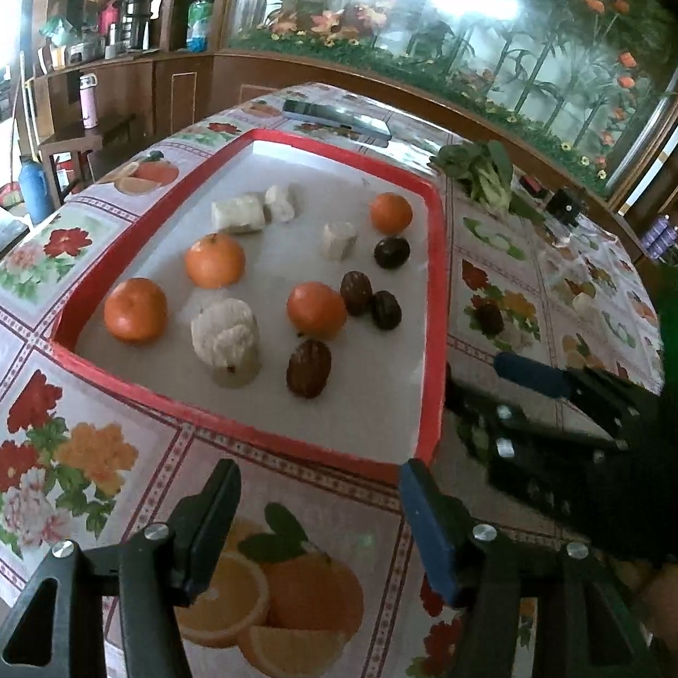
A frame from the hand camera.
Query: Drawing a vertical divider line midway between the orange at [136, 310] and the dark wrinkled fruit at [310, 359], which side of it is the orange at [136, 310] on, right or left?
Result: Left.
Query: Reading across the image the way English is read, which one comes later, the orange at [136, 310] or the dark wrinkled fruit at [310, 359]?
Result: The dark wrinkled fruit.
